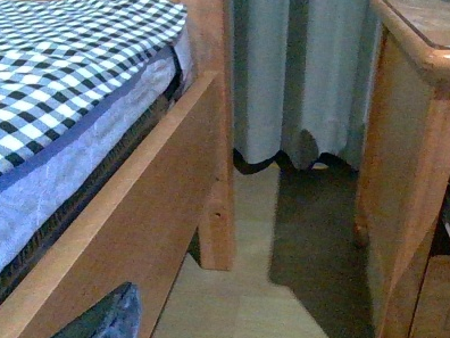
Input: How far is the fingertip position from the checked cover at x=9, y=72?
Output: 323 mm
